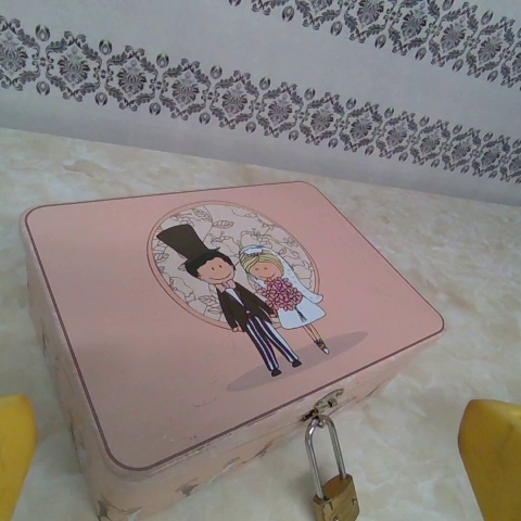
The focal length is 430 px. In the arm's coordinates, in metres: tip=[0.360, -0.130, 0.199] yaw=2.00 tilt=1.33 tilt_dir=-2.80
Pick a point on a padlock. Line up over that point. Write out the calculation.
Padlock: pixel (335, 502)
Going straight down, the gripper lands: below the picture
Error right in the picture ≈ 0.110 m
Error up in the picture ≈ 0.050 m
Picture right, in the arm's axes = (cos(yaw), sin(yaw)) = (cos(2.00), sin(2.00)) = (-0.416, 0.909)
Picture up, in the arm's axes = (-sin(yaw), cos(yaw)) = (-0.909, -0.416)
Move = error right × picture right + error up × picture up = 0.110 × (-0.416, 0.909) + 0.050 × (-0.909, -0.416) = (-0.091, 0.079) m
Target = tip + move = (0.360, -0.130) + (-0.091, 0.079) = (0.269, -0.051) m
Distance to move = √((-0.091)² + 0.079²) = 0.121 m
Already lined up (within 0.02 m)? 0.121 ≥ 0.02, so no
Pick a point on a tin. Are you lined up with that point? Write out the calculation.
Tin: pixel (229, 326)
Going straight down, the gripper lands: below the picture
Error right in the picture ≈ 0.022 m
Error up in the picture ≈ 0.113 m
Picture right, in the arm's axes = (cos(yaw), sin(yaw)) = (cos(2.00), sin(2.00)) = (-0.416, 0.909)
Picture up, in the arm's axes = (-sin(yaw), cos(yaw)) = (-0.909, -0.416)
Move = error right × picture right + error up × picture up = 0.022 × (-0.416, 0.909) + 0.113 × (-0.909, -0.416) = (-0.112, -0.027) m
Target = tip + move = (0.360, -0.130) + (-0.112, -0.027) = (0.248, -0.157) m
Distance to move = √((-0.112)² + (-0.027)²) = 0.115 m
Lined up (within 0.02 m)? 0.115 ≥ 0.02, so no
